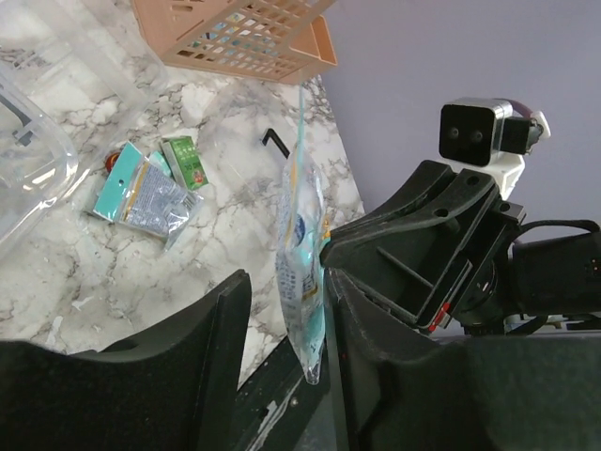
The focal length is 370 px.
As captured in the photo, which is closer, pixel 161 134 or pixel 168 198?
pixel 168 198

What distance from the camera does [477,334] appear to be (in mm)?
332

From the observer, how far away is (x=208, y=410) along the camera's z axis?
0.277 ft

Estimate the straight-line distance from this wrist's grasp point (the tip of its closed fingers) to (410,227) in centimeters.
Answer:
8.7

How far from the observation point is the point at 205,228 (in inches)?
16.97

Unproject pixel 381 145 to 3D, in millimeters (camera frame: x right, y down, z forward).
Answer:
(168, -185, 797)

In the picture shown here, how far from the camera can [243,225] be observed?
0.487m

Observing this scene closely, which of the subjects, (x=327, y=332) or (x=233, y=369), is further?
(x=327, y=332)

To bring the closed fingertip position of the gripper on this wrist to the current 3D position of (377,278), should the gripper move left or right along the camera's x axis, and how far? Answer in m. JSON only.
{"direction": "right", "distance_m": 0.048}

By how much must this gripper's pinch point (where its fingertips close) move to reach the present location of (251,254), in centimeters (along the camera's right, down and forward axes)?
(-6.3, 1.3, 34.0)

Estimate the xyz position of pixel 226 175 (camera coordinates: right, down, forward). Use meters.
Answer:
(-0.100, -0.071, 0.477)

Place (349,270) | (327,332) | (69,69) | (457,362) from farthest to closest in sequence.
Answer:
(69,69)
(349,270)
(327,332)
(457,362)

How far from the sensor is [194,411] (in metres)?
0.074

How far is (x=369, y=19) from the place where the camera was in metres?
0.726

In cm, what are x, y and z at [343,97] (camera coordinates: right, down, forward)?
(8.5, -28.9, 79.8)

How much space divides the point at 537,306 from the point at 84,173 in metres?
0.383

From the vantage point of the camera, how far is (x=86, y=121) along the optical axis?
0.335 meters

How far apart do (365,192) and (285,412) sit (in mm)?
518

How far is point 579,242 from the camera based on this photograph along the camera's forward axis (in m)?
0.248

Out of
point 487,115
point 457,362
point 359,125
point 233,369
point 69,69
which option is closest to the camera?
point 457,362

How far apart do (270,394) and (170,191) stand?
0.281 m

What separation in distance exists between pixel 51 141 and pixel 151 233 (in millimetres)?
113

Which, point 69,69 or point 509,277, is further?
point 69,69

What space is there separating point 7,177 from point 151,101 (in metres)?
0.169

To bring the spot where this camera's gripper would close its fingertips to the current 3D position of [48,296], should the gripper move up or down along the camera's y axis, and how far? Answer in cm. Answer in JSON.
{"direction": "down", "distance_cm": 3.3}

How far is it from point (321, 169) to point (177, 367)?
0.651m

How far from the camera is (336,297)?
110mm
